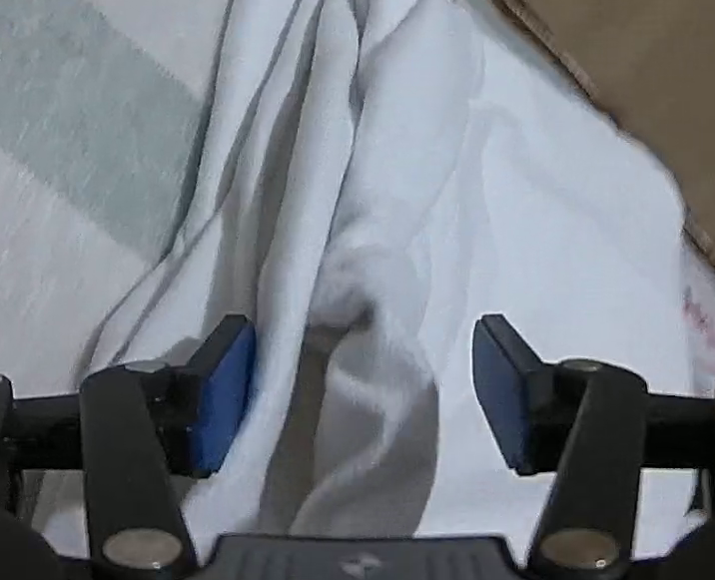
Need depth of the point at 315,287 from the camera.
157 mm.
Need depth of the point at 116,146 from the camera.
204 mm.
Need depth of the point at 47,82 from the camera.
192 mm.
